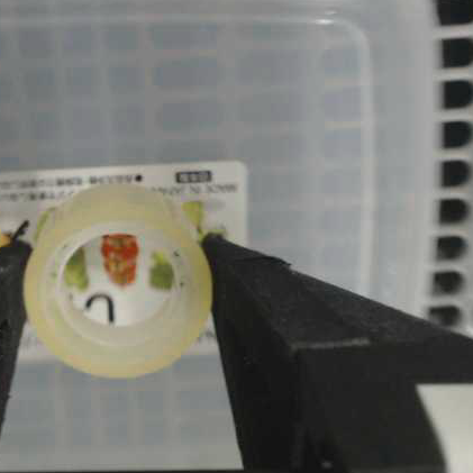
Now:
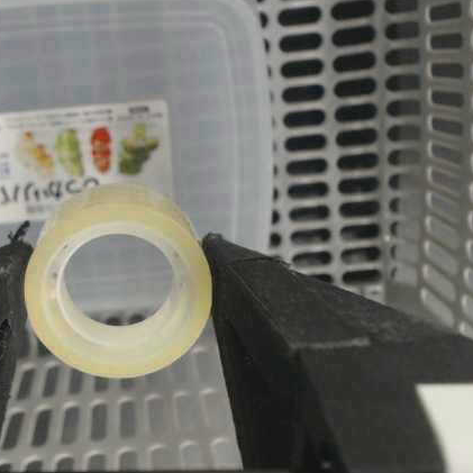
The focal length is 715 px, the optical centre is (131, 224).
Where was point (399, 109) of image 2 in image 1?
out of view
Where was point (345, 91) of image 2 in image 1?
out of view
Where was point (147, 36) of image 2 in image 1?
[215, 38]
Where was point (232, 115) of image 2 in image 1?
[365, 189]
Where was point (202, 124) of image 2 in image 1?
[309, 204]
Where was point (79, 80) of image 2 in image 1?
[82, 117]
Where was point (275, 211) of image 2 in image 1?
hidden
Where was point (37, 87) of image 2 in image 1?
[4, 127]
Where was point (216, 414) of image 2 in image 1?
out of view
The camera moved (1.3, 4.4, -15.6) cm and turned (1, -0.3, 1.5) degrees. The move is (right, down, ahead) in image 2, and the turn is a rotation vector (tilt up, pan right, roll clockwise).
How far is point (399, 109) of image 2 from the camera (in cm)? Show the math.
Match in image 1: out of view, so can't triangulate
Estimated depth ≈ 41.2 cm
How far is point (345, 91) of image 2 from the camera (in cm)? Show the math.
Match in image 1: out of view, so can't triangulate
Estimated depth ≈ 41.4 cm
